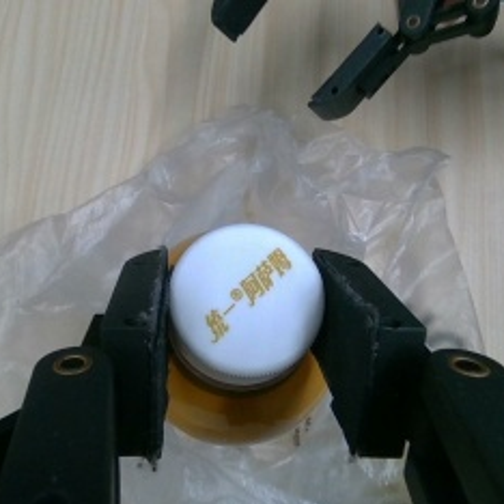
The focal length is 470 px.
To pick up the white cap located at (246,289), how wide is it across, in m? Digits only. 0.029
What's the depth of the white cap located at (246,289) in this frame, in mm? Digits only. 88
